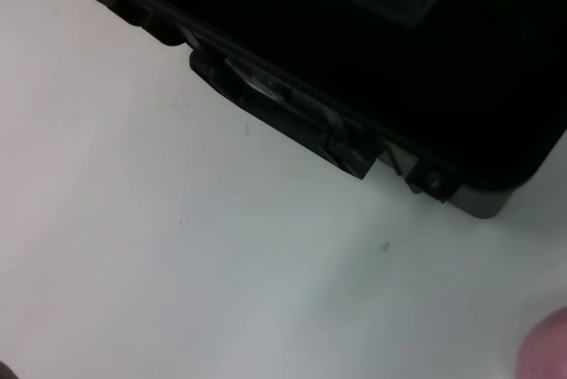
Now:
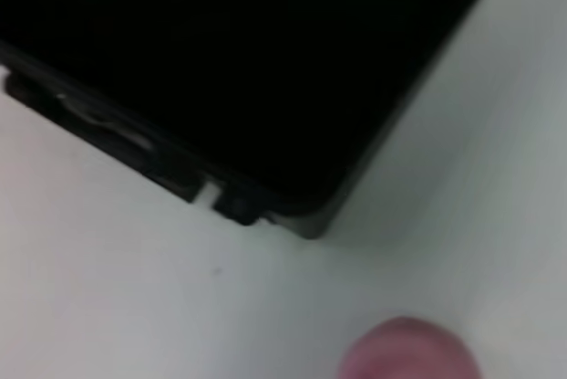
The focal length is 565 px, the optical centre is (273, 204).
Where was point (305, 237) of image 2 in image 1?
[478, 217]
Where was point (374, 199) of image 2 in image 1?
[551, 180]
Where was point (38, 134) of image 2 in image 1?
[210, 110]
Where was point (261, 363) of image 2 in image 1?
[424, 339]
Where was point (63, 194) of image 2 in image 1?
[233, 166]
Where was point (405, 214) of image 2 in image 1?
out of view
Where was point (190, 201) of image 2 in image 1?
[360, 176]
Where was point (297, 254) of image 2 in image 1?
[465, 233]
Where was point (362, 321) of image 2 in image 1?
[534, 304]
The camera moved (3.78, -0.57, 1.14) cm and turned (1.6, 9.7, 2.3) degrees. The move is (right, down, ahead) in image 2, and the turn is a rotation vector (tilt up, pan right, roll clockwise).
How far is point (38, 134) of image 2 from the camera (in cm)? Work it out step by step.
Same point in image 1: (210, 110)
Lens distortion: small
Corrected for the turn = (210, 110) rotated by (-1.6, -9.7, -2.3) degrees = (107, 128)
Shift in x = 107 - 38 = 69 px
Pixels from centre = 107 - 273 = -166 px
Depth = (focal length * move right - pixels from centre * move ahead) / shift = (565 * 3.78 - (-166) * 1.14) / 69 = (2135.7 - (-189.24)) / 69 = 2324.94 / 69 = 33.7 cm
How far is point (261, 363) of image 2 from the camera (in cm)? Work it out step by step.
Same point in image 1: (424, 339)
Lens distortion: small
Corrected for the turn = (424, 339) rotated by (-1.6, -9.7, -2.3) degrees = (331, 347)
Shift in x = 331 - 261 = 70 px
Pixels from centre = 331 - 273 = 58 px
Depth = (focal length * move right - pixels from centre * move ahead) / shift = (565 * 3.78 - 58 * 1.14) / 70 = (2135.7 - 66.12) / 70 = 2069.58 / 70 = 29.6 cm
